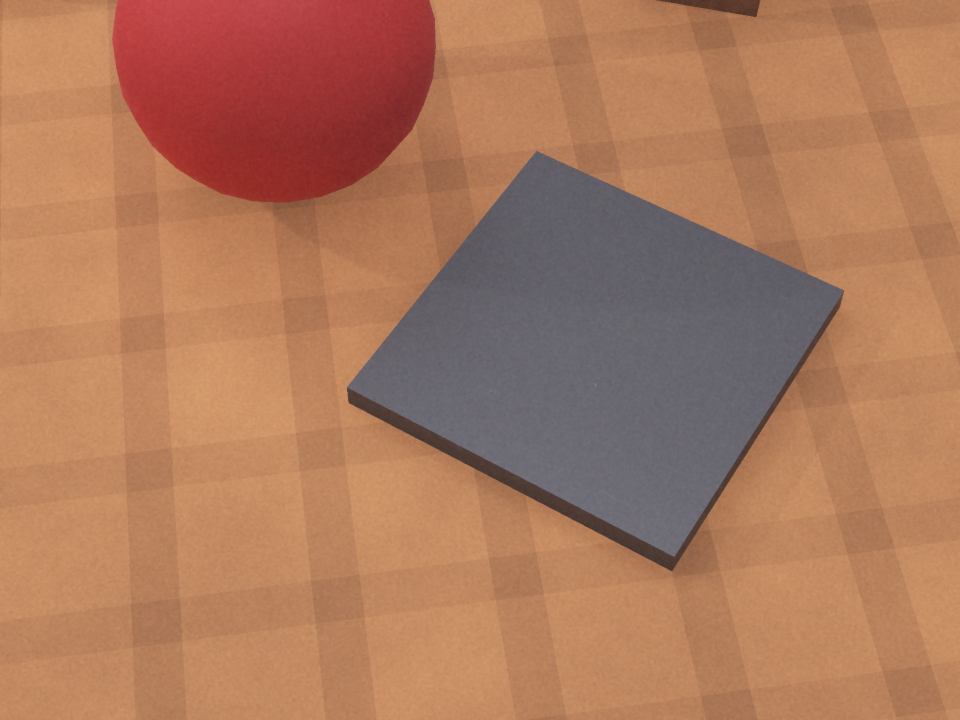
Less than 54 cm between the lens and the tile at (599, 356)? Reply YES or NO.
YES

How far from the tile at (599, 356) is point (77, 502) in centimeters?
12.0

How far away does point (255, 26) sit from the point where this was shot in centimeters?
40.3

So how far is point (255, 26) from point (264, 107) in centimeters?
1.8

